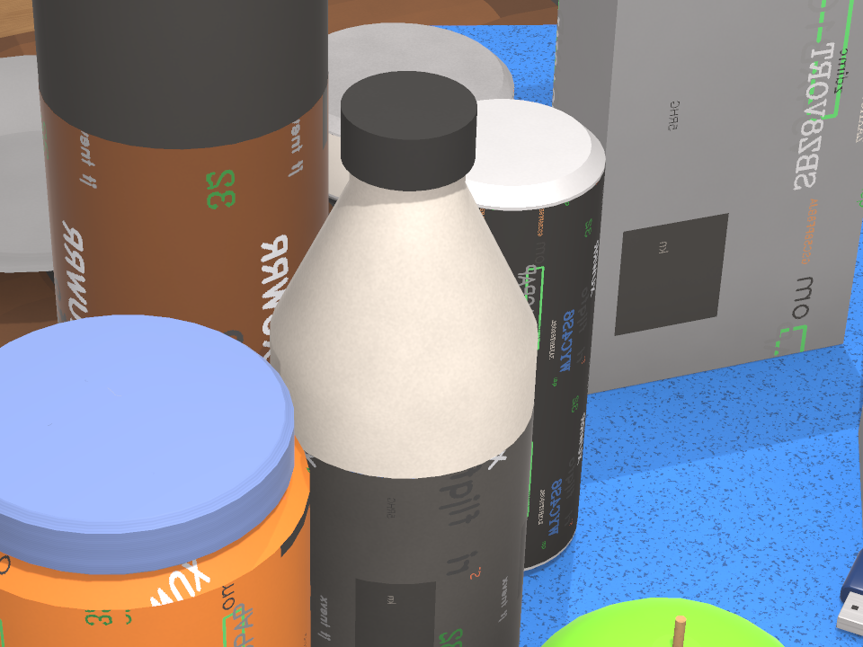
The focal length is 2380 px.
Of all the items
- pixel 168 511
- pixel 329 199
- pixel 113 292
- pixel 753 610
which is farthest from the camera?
pixel 329 199

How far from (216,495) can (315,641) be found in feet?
0.307

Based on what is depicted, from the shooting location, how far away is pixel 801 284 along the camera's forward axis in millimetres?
769

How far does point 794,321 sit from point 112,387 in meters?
0.314

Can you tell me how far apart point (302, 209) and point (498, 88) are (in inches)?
9.53

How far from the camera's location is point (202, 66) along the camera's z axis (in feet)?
1.913

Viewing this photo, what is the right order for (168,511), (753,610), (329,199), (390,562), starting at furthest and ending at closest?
(329,199), (753,610), (390,562), (168,511)

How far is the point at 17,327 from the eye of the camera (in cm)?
78.8

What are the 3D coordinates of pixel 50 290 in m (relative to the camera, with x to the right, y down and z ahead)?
(-0.129, -0.011, 0.806)

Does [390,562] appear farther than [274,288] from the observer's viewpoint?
No

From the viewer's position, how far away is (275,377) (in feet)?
1.744

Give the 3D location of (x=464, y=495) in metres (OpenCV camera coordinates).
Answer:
(0.008, 0.040, 0.548)

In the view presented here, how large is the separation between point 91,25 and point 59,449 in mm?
123

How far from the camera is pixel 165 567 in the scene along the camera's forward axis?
1.635 ft

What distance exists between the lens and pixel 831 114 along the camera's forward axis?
2.405 ft

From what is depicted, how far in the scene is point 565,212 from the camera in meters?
0.620

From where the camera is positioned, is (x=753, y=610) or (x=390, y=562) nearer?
(x=390, y=562)

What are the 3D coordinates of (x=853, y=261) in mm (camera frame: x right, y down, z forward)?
(137, -20, 771)

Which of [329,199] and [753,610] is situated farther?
[329,199]

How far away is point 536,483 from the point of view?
2.200 feet

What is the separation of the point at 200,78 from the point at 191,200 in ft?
0.116

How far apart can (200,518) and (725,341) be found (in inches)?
12.36

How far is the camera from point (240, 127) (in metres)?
0.597
